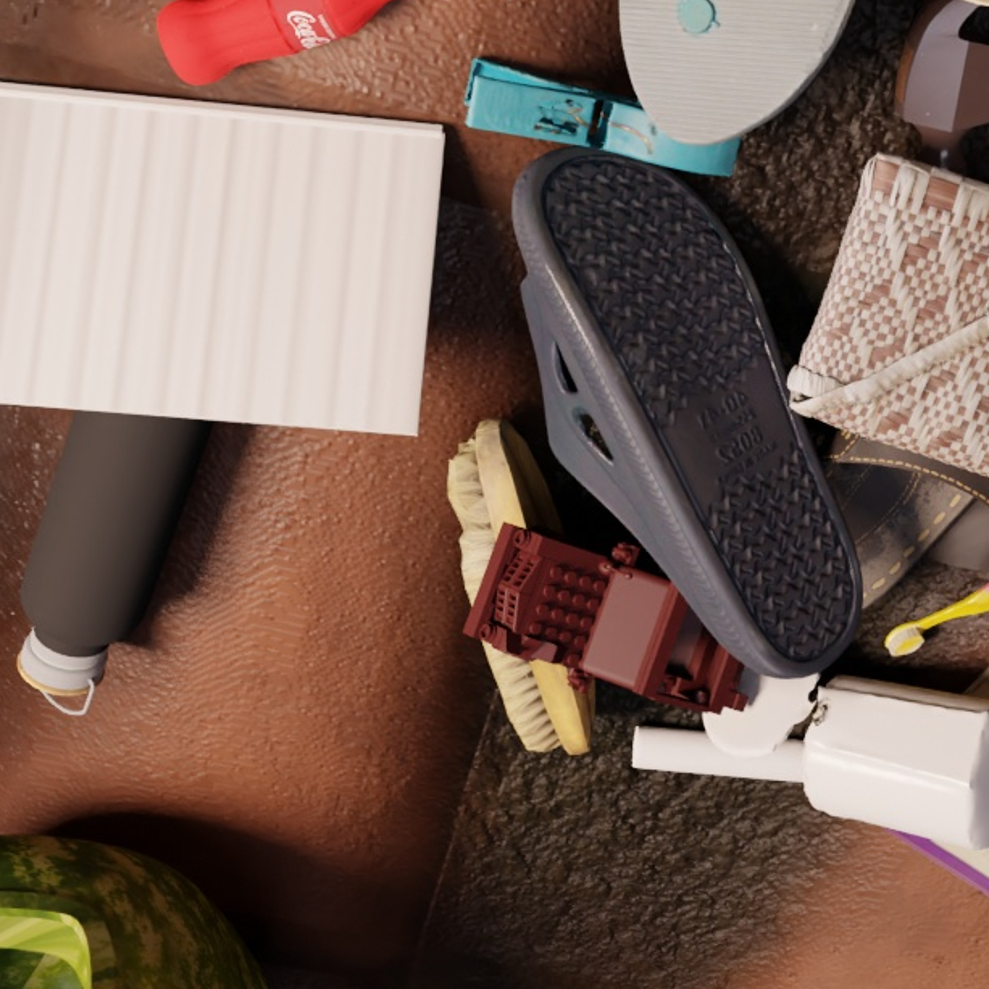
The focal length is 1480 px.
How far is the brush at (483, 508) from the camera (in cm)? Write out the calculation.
Opposite edges: (487, 419), (552, 750)
Actual size across the view: about 17.3 cm
Size in pixels = sqrt((552 - 487)^2 + (750 - 419)^2) = 337 px
Distance = focal length * actual size / size in pixels = 1480 * 17.3 / 337 = 76.0 cm
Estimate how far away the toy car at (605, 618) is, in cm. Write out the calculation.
Opposite edges: (471, 607), (748, 696)
Actual size across the view: about 14.2 cm
Size in pixels = sqrt((748 - 471)^2 + (696 - 607)^2) = 291 px
Distance = focal length * actual size / size in pixels = 1480 * 14.2 / 291 = 72.2 cm
